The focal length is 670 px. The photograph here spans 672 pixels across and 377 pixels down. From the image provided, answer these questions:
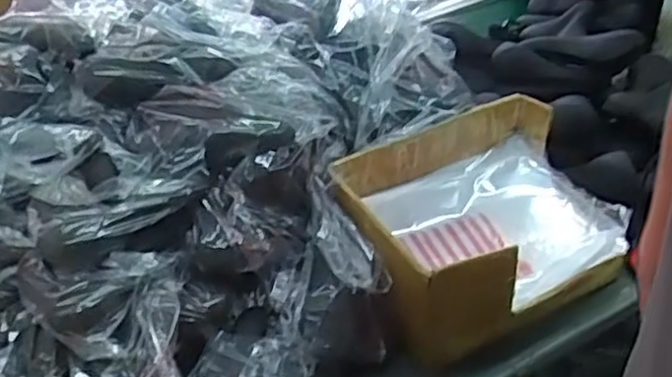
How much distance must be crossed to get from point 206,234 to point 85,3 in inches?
17.17

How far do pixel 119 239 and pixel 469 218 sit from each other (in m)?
0.620

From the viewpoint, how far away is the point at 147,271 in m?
0.989

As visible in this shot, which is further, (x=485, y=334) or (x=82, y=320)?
(x=485, y=334)

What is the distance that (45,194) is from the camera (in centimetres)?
99.4

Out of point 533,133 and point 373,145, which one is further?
point 533,133

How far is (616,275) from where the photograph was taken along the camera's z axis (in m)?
1.170

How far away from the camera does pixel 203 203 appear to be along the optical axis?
1.043 m

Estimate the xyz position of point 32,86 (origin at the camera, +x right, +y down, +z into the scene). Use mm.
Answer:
(-497, -167, 1079)

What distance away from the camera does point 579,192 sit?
1268mm

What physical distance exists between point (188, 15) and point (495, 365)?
2.477ft

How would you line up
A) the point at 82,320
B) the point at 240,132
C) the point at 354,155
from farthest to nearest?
the point at 354,155 > the point at 240,132 > the point at 82,320

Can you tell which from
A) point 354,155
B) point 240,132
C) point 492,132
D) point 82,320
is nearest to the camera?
point 82,320

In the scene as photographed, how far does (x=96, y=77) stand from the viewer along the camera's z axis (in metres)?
1.059

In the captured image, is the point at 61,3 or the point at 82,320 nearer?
the point at 82,320

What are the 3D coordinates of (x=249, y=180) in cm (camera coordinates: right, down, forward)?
(-13.4, -1.2, 103.8)

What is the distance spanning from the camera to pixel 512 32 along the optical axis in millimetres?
1701

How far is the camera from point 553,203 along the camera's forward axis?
1.262 m

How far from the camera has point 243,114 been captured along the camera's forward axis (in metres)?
1.045

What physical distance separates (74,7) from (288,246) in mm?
559

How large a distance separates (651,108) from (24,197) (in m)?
1.197

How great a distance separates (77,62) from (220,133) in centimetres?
28.0

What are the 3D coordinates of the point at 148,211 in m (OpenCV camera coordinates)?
(-0.281, 0.034, 0.997)
